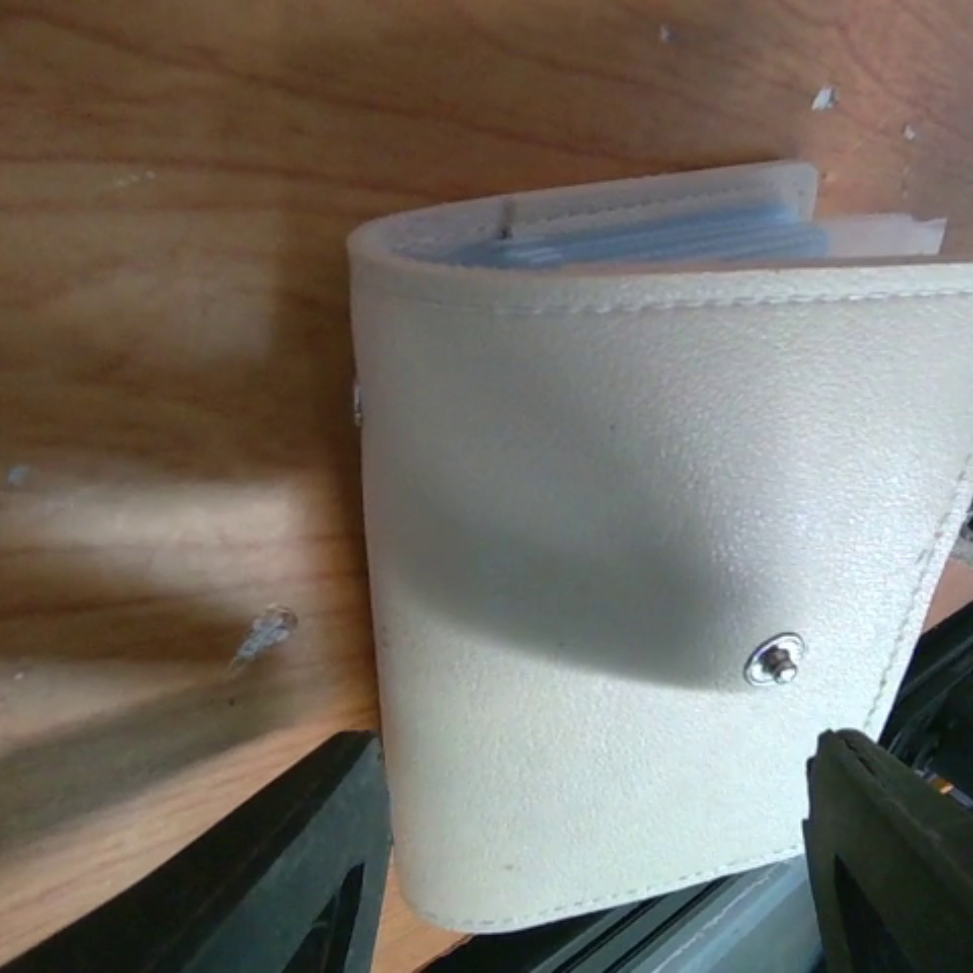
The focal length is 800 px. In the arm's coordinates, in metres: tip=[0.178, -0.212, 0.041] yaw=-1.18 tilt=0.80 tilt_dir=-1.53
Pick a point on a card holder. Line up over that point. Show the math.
Card holder: at (645, 471)
Where the gripper would land: (548, 736)
Error right in the picture ≈ 0.013 m
Error up in the picture ≈ 0.037 m
Picture right, in the arm's axes = (cos(yaw), sin(yaw)) = (cos(-1.18), sin(-1.18)) = (0.381, -0.925)
Picture up, in the arm's axes = (-sin(yaw), cos(yaw)) = (0.925, 0.381)
Move = error right · picture right + error up · picture up = 0.013 · (0.381, -0.925) + 0.037 · (0.925, 0.381) = (0.039, 0.002) m
New position = tip + move = (0.178, -0.212) + (0.039, 0.002) = (0.217, -0.210) m
Distance to move = √(0.039² + 0.002²) = 0.039 m
Already lined up (within 0.02 m)? 0.039 ≥ 0.02, so no
